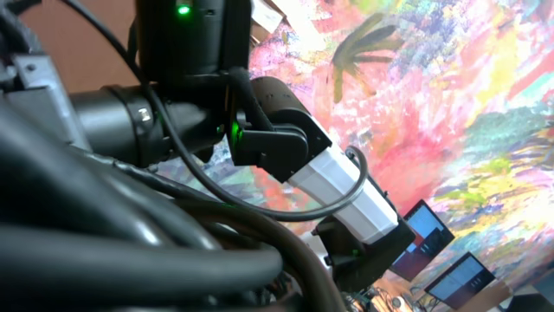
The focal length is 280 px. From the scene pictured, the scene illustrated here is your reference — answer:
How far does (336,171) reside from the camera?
0.26 meters

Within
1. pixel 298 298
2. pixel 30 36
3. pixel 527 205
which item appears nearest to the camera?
pixel 298 298

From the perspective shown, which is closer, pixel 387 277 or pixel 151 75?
pixel 151 75

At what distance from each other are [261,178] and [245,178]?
0.211 ft

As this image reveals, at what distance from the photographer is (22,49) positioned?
0.15m

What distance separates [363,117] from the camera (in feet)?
3.39

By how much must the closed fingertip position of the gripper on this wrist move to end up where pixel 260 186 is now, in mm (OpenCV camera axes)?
(-64, 83, 991)

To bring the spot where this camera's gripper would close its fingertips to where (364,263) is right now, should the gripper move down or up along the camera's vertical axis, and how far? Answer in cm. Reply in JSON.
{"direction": "down", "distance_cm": 10.2}

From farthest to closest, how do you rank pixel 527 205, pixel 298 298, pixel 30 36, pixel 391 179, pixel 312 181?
pixel 527 205 > pixel 391 179 > pixel 312 181 > pixel 30 36 > pixel 298 298

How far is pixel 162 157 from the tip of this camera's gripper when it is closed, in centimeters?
12.3

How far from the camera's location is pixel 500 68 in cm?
107.8

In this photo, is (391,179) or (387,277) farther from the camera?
(387,277)

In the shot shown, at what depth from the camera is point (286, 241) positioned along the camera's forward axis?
0.09 metres

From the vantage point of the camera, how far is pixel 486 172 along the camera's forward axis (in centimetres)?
149.2

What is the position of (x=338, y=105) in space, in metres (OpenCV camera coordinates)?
(0.210, -0.176, 0.970)

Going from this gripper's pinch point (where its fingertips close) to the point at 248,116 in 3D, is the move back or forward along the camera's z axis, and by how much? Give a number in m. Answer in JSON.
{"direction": "forward", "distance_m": 0.104}

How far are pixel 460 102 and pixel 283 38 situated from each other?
2.673 feet

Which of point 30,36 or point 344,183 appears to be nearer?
point 30,36

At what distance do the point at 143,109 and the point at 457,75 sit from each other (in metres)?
1.18

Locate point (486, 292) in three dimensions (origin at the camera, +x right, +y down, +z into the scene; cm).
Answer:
(200.9, 131.1, 268.6)

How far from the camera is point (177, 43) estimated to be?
0.17 meters

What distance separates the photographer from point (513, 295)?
293.7cm

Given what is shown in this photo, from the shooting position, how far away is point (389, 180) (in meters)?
1.29

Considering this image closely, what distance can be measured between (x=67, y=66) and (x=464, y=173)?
168.7 cm

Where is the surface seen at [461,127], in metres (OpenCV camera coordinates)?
(0.808, -0.126, 1.226)

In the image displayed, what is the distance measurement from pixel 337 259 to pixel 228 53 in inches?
11.48

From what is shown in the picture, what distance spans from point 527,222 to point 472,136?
1357 mm
